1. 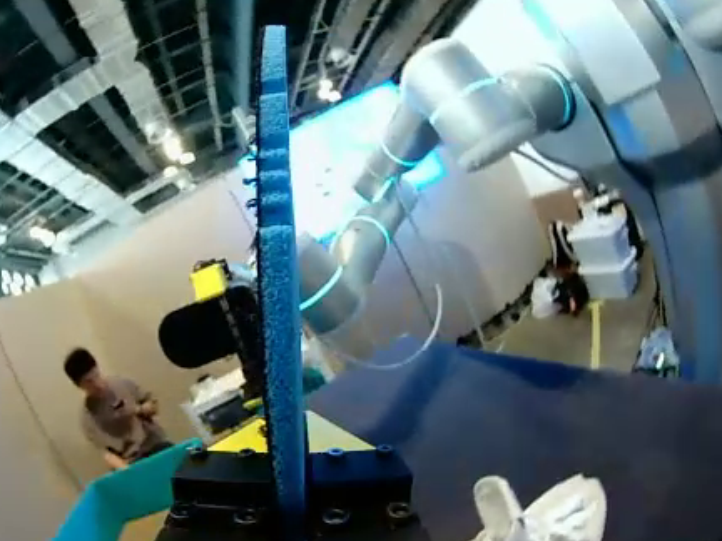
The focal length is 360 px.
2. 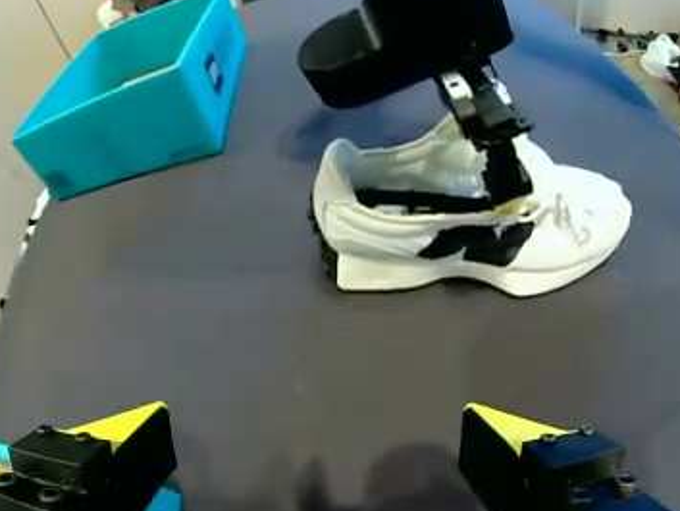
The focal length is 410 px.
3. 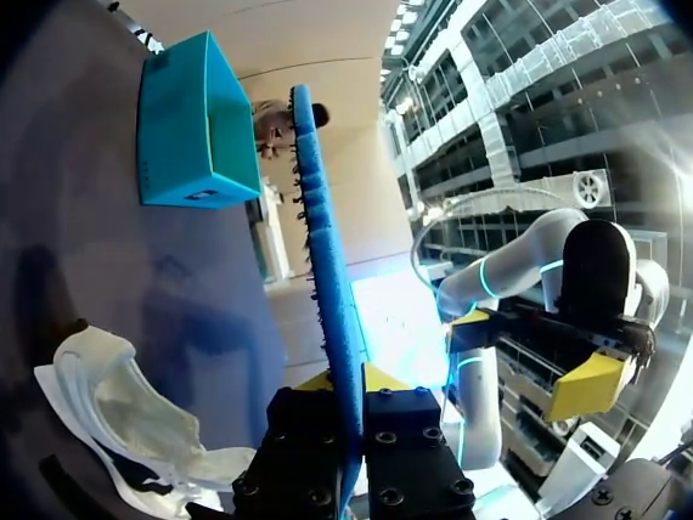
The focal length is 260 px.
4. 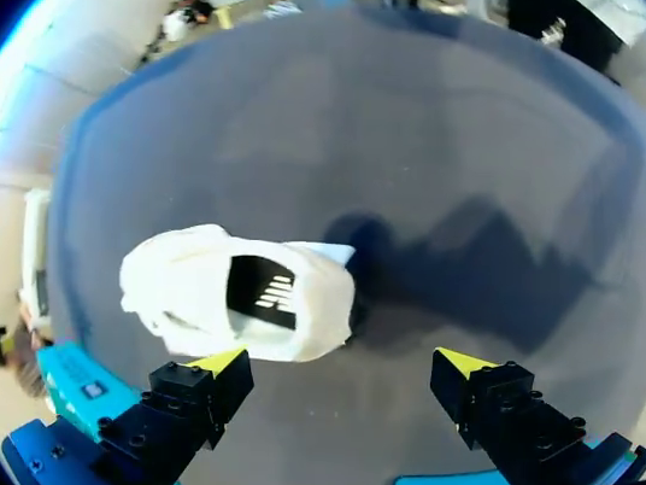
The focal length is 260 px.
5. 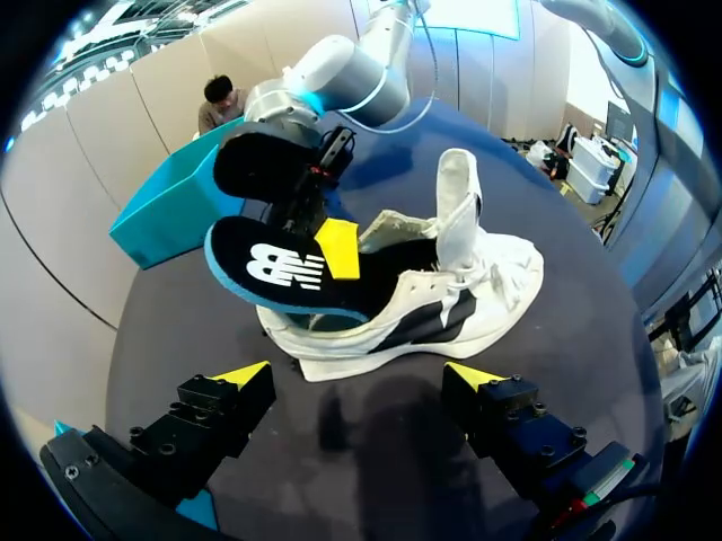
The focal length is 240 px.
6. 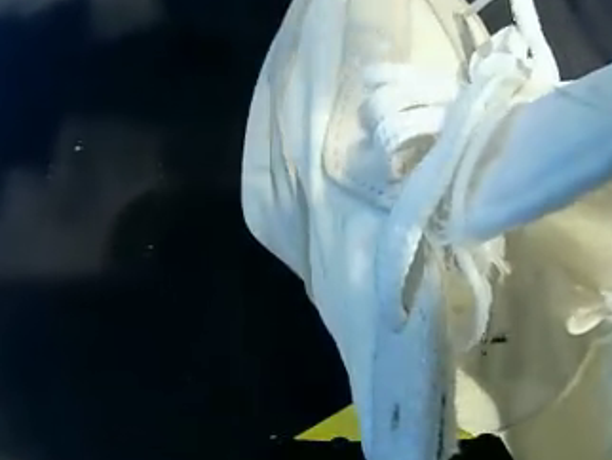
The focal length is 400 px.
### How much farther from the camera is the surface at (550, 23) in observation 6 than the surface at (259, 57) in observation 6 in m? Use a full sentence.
The front-to-back separation from the surface at (259, 57) in observation 6 back to the surface at (550, 23) in observation 6 is 0.03 meters.

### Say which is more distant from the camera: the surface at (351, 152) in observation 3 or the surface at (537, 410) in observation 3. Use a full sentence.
Of the two, the surface at (351, 152) in observation 3 and the surface at (537, 410) in observation 3, the farther is the surface at (537, 410) in observation 3.

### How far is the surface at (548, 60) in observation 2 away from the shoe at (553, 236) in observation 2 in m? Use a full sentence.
The vector from the surface at (548, 60) in observation 2 to the shoe at (553, 236) in observation 2 has a length of 0.41 meters.

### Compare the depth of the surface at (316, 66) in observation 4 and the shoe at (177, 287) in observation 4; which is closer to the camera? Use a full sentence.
Between the surface at (316, 66) in observation 4 and the shoe at (177, 287) in observation 4, the lens is nearest to the shoe at (177, 287) in observation 4.

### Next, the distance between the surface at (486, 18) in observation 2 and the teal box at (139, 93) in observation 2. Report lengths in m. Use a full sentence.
The estimated distance from the teal box at (139, 93) in observation 2 to the surface at (486, 18) in observation 2 is 0.41 meters.

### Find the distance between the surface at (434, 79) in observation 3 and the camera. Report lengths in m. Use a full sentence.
The camera is separated from the surface at (434, 79) in observation 3 by 5.26 meters.

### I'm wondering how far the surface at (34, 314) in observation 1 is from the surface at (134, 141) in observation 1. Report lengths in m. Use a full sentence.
A string stretched from the surface at (134, 141) in observation 1 to the surface at (34, 314) in observation 1 would measure 4.81 meters.

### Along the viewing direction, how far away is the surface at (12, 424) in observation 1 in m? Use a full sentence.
The distance between the lens and the surface at (12, 424) in observation 1 is 1.15 meters.

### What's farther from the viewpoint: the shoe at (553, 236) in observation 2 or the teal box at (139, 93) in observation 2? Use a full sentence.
Depth comparison of the shoe at (553, 236) in observation 2 and the teal box at (139, 93) in observation 2: the farther is the teal box.

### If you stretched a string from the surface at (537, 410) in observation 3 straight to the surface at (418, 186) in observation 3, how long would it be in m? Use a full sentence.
The direct distance between the surface at (537, 410) in observation 3 and the surface at (418, 186) in observation 3 works out to 7.05 meters.

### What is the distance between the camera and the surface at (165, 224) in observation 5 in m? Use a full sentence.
The depth at the surface at (165, 224) in observation 5 is 0.33 meters.

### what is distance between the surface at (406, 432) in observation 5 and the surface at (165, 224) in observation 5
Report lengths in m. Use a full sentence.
The surface at (406, 432) in observation 5 and the surface at (165, 224) in observation 5 are 0.49 meters apart.

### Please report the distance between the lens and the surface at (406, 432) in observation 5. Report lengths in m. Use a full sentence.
From where the picture was taken, the surface at (406, 432) in observation 5 is about 0.18 meters away.

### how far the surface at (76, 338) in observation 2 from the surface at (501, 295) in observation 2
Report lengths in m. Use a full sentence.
The straight-line distance between the surface at (76, 338) in observation 2 and the surface at (501, 295) in observation 2 is 0.44 meters.

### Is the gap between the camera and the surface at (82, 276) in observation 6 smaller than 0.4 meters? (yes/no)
yes

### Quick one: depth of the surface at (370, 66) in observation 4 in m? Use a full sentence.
By my estimate, the surface at (370, 66) in observation 4 is 0.24 meters from the camera.

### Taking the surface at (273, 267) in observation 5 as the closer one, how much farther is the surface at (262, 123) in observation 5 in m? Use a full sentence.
The camera's distance to the surface at (262, 123) in observation 5 is greater than its distance to the surface at (273, 267) in observation 5 by 0.03 meters.

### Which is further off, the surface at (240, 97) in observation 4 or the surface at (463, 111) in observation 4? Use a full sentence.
Between the surface at (240, 97) in observation 4 and the surface at (463, 111) in observation 4, the object deeper in the scene is the surface at (240, 97) in observation 4.

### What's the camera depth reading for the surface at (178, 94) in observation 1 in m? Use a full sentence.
The surface at (178, 94) in observation 1 is at a depth of 5.06 meters.

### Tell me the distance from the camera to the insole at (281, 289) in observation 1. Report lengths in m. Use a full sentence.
By my estimate, the insole at (281, 289) in observation 1 is 0.07 meters from the camera.

